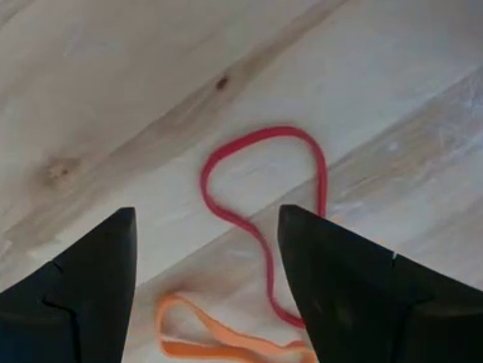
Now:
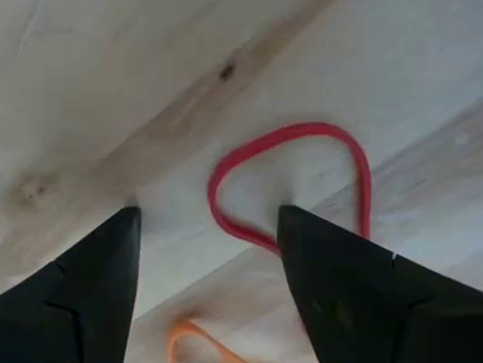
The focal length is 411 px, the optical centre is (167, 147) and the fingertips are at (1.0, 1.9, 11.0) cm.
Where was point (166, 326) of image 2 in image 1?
[156, 299]
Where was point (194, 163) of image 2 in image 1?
[191, 154]
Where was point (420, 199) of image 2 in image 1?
[363, 193]
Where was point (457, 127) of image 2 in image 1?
[390, 135]
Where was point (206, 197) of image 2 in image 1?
[199, 184]
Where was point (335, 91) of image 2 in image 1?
[303, 101]
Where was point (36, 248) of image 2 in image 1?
[53, 223]
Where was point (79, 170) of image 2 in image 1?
[97, 156]
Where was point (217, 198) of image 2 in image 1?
[208, 185]
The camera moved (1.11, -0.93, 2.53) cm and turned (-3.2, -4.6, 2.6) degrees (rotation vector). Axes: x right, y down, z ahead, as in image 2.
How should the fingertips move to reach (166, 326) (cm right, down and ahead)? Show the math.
In image 1: (156, 299)
Lens distortion: small
With the camera's turn undone = (156, 299) rotated by (3.2, 4.6, -2.6) degrees = (195, 273)
Shift in y = 273 - 326 = -53 px
Pixels from centre = 273 - 147 = 126 px
Depth = (focal length × move down - pixels from centre × move ahead) / shift = (411 × (-0.93) - 126 × 2.53) / (-53) = (-382.23 - 318.78) / (-53) = -701.01 / (-53) = 13.2 cm
Right of the camera = (x - centre x) × depth / focal length = (166 - 167) × 13.2 / 411 = 0.0 cm
Down from the camera = (y - centre y) × depth / focal length = (326 - 147) × 13.2 / 411 = 5.7 cm
From the fingertips = (right, down, depth) - fingertips = (0.0, 5.7, 13.2) - (1.0, 1.9, 11.0) = (-1.0, 3.8, 2.2) cm
Between the fingers? no
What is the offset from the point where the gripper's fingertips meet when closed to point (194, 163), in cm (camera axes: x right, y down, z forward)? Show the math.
In image 1: (191, 154)
Lens distortion: small
With the camera's turn undone = (191, 154) rotated by (3.2, 4.6, -2.6) degrees = (224, 129)
Shift in y = 129 - 163 = -34 px
Pixels from centre = 129 - 147 = -18 px
Depth = (focal length × move down - pixels from centre × move ahead) / shift = (411 × (-0.93) - (-18) × 2.53) / (-34) = (-382.23 - (-45.54)) / (-34) = -336.69 / (-34) = 9.9 cm
Right of the camera = (x - centre x) × depth / focal length = (194 - 167) × 9.9 / 411 = 0.7 cm
Down from the camera = (y - centre y) × depth / focal length = (163 - 147) × 9.9 / 411 = 0.4 cm
From the fingertips = (right, down, depth) - fingertips = (0.7, 0.4, 9.9) - (1.0, 1.9, 11.0) = (-0.3, -1.5, -1.1) cm
Between the fingers? maybe
